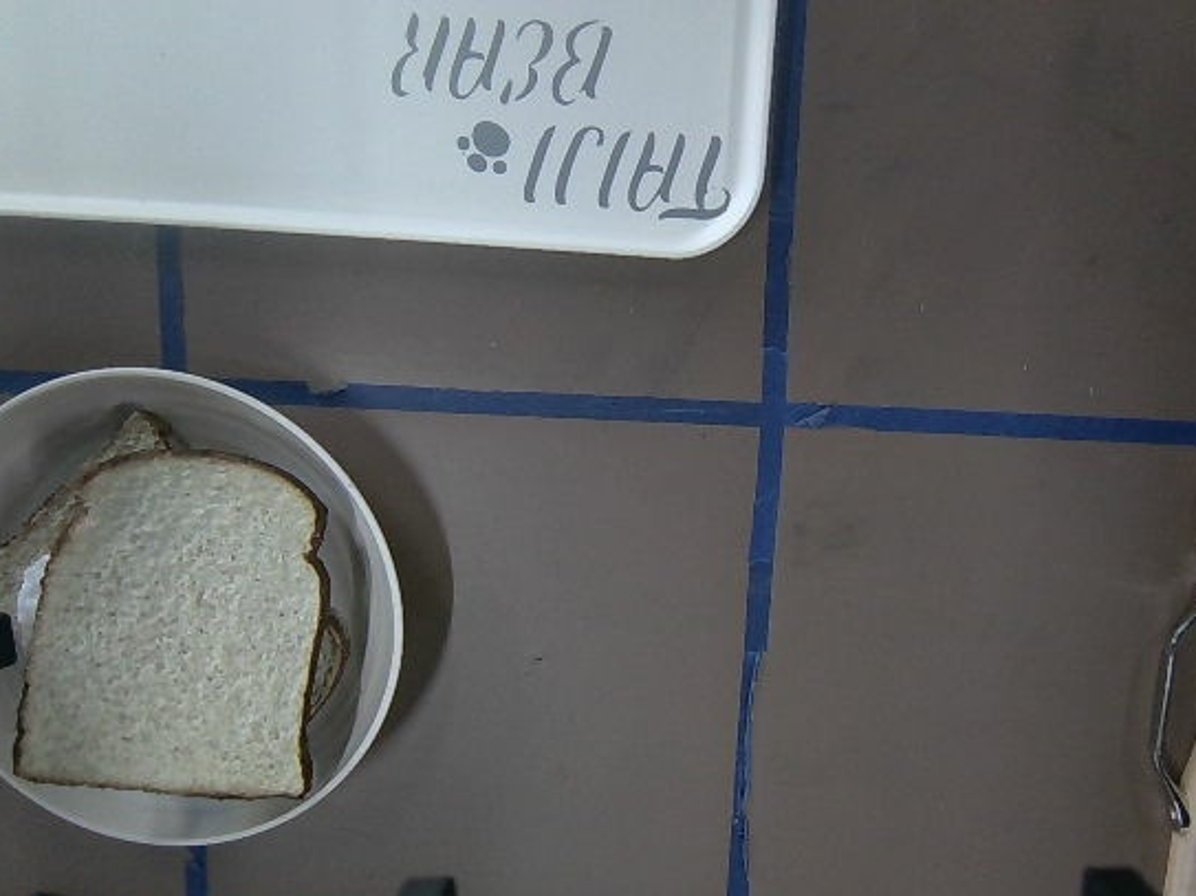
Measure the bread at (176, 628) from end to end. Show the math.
Physical size ≈ 13.4 cm
Edges: (157, 792), (197, 451)
Size in the image = √((197 − 157)² + (792 − 451)²) = 343 px
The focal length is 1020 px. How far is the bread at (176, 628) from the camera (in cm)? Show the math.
Depth = focal length × physical size / size in the image = 1020 × 13.4 / 343 = 39.8 cm
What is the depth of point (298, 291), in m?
0.410
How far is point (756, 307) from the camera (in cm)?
40.8
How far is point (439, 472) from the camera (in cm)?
42.3
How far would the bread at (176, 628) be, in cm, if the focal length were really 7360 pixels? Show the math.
Depth = focal length × physical size / size in the image = 7360 × 13.4 / 343 = 287.5 cm
